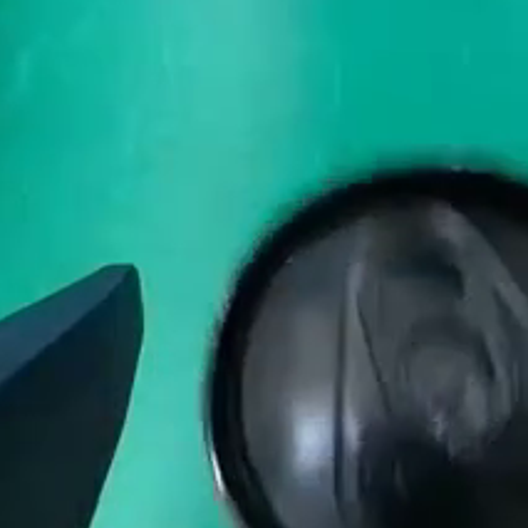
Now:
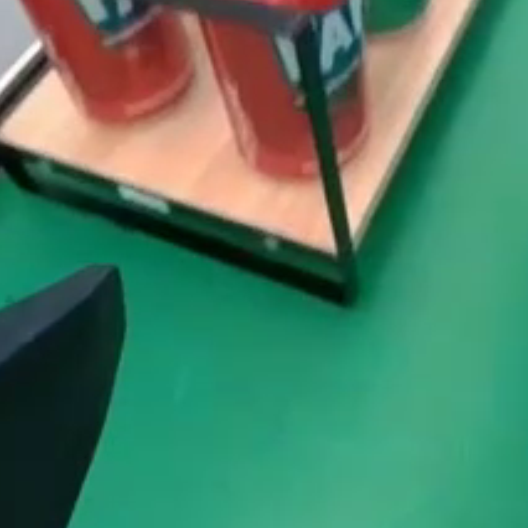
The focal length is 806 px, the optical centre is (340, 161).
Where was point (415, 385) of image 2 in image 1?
out of view
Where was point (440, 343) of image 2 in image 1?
out of view
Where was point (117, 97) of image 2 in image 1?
out of view
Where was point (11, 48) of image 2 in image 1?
out of view
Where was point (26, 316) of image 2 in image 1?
on the gripper
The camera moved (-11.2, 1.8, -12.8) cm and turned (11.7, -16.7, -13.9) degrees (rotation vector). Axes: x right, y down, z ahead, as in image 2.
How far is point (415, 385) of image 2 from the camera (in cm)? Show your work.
Same point in image 1: out of view, so can't triangulate
Depth: about 36.8 cm
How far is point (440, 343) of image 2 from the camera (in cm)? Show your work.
Same point in image 1: out of view, so can't triangulate
Depth: about 37.9 cm
